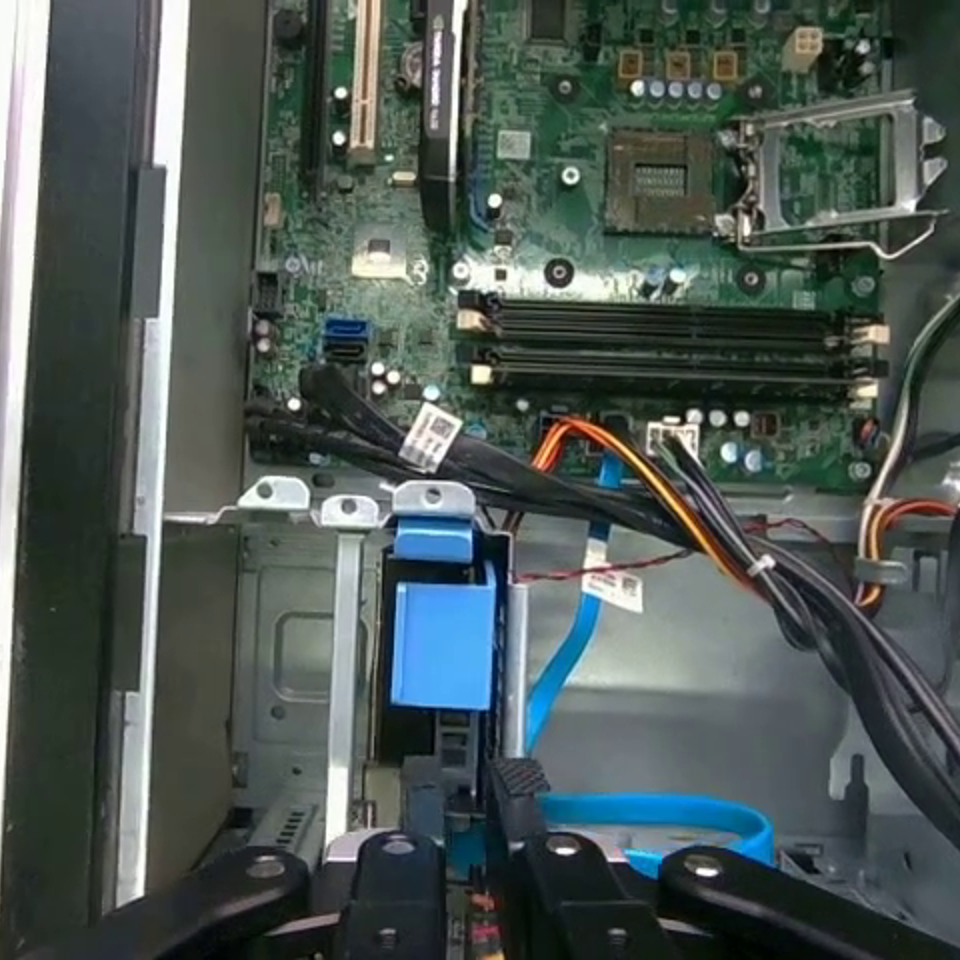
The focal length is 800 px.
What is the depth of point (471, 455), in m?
0.242
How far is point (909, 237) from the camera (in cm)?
28.5
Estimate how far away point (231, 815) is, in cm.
31.6
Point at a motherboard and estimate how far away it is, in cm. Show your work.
Location: (539, 211)
Edge pixels: (261, 203), (879, 247)
Apparent size = sqrt((879 - 261)^2 + (247 - 203)^2) = 620 px
True size ≈ 23.3 cm
Distance = focal length * true size / apparent size = 800 * 23.3 / 620 = 30.1 cm
